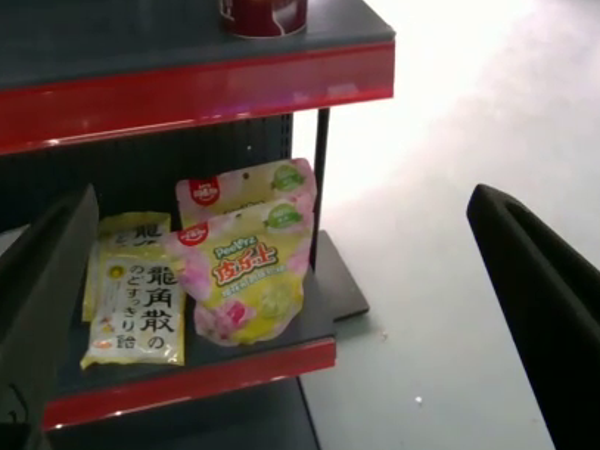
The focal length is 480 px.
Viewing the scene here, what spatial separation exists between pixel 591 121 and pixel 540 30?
696 millimetres

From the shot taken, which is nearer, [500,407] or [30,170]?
[30,170]

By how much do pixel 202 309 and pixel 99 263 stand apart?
0.636 ft

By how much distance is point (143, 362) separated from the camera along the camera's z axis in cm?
62.0

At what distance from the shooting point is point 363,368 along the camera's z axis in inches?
49.04

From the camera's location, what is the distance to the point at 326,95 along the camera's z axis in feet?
1.167

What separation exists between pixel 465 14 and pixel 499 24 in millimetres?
169

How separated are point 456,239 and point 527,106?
2.758 ft

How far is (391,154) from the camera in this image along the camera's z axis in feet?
5.918

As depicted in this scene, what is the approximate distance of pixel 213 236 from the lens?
545 millimetres

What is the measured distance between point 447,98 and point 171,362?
1.762 metres

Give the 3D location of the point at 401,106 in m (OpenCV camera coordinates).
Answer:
(0.401, -0.471, 1.987)

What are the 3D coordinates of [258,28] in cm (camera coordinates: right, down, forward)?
(-2.9, -13.8, 34.0)

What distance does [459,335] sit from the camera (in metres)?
1.343

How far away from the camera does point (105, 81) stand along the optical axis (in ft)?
0.998

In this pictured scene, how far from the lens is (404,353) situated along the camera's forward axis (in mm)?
1289

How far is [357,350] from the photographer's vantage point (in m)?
1.274

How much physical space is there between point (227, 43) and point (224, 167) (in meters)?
0.483

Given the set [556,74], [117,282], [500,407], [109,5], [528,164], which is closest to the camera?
[109,5]

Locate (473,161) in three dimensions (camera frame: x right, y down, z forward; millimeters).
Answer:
(617, -228, 1816)

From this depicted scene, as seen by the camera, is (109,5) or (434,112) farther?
(434,112)

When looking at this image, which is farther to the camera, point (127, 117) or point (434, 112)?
point (434, 112)

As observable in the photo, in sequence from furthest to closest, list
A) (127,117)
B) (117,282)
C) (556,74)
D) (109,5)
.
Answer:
(556,74) → (117,282) → (109,5) → (127,117)
